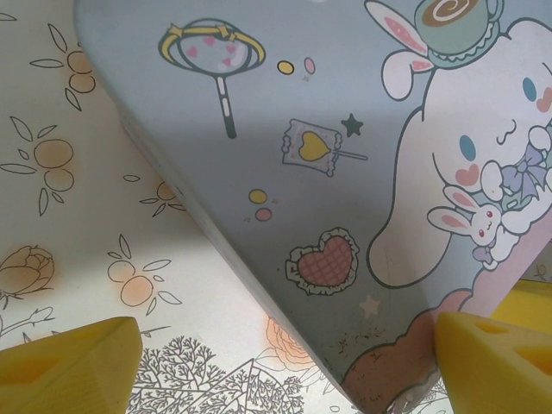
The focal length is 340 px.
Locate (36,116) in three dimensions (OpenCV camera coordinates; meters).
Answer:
(-0.090, -0.034, 0.124)

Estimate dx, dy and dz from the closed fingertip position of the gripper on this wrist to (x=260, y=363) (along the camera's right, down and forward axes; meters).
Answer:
(-0.010, 0.037, 0.059)

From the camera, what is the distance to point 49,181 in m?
0.125

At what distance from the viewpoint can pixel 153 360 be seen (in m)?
0.137

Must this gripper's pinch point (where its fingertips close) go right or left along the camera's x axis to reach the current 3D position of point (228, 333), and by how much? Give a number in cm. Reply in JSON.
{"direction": "left", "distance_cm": 2.4}

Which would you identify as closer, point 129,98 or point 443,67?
point 129,98

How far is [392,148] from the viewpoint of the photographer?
0.287 ft

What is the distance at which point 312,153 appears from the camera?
0.261 ft

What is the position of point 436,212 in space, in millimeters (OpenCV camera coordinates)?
(44, 1, 93)

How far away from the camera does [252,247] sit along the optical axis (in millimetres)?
75

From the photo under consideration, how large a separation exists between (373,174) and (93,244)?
108 millimetres

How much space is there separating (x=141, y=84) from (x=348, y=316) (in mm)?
70

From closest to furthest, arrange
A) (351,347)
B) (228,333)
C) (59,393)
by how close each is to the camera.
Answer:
(59,393) < (351,347) < (228,333)

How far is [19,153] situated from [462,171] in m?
0.151

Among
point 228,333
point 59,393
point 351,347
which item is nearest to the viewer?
point 59,393

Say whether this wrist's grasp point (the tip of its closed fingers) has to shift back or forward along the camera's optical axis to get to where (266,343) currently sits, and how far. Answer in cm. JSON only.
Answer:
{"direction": "forward", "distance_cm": 6.0}

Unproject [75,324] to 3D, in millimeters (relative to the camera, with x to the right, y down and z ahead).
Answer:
(-78, 45, 127)

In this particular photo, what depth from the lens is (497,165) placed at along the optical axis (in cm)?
10.2

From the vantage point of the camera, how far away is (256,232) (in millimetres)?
75

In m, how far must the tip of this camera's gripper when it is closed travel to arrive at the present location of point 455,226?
0.057

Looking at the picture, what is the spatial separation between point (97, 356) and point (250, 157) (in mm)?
56

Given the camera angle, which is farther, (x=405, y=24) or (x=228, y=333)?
(x=228, y=333)

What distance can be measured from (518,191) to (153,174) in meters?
0.132

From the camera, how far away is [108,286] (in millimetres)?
131

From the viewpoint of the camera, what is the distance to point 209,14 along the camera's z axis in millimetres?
71

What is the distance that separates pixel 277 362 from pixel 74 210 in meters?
0.109

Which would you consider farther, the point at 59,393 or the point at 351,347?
the point at 351,347
